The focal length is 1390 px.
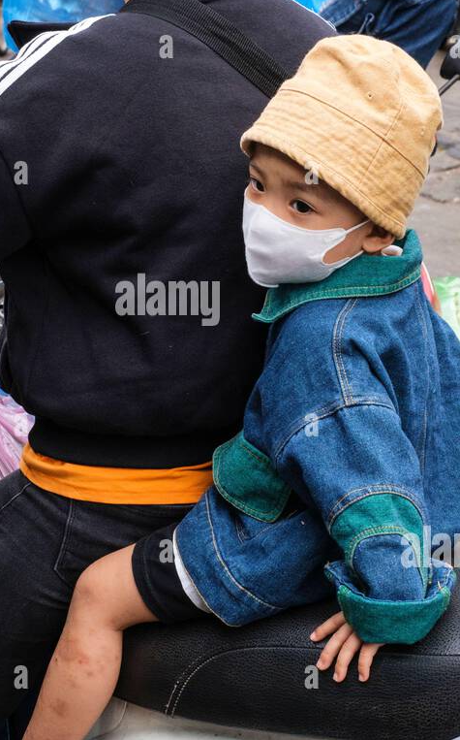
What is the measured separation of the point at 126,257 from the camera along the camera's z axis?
1.58 metres

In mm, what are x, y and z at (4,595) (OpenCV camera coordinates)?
(-279, 279, 1719)

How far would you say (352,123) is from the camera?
1.47 meters

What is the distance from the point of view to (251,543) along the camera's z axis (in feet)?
5.20

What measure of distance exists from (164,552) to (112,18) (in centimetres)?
62

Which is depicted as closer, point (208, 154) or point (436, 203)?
point (208, 154)

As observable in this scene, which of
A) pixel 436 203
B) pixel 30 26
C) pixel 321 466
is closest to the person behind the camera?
pixel 321 466

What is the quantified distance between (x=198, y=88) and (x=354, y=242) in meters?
0.26

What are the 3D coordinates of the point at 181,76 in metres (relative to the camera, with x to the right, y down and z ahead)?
(-0.05, -0.33, 1.57)

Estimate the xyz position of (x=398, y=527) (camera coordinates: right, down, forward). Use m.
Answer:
(0.18, 0.16, 1.47)

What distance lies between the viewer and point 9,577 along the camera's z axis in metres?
1.72

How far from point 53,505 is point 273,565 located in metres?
0.30

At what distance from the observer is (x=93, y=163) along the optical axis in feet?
5.00

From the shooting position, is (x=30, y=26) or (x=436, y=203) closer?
(x=30, y=26)

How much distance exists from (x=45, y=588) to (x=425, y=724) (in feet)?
1.61

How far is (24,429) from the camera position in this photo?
220 cm

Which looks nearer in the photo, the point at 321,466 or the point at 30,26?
the point at 321,466

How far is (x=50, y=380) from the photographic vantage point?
1632 mm

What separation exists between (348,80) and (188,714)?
775 millimetres

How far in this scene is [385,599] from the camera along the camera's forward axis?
1484 mm

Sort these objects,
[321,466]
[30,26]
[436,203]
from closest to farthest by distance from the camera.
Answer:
[321,466], [30,26], [436,203]

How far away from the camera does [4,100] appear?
152 cm

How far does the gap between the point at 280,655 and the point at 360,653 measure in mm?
105
